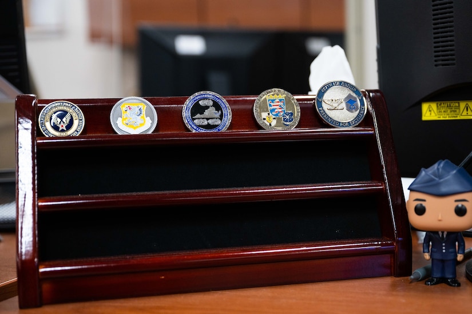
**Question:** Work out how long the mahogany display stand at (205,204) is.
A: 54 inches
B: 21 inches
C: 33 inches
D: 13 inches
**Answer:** D

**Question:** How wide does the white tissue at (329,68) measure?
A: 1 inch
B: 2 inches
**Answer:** B

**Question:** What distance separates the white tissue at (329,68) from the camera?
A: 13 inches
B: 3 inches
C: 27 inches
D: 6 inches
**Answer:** C

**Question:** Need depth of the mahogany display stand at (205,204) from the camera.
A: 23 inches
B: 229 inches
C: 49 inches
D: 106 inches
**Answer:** A

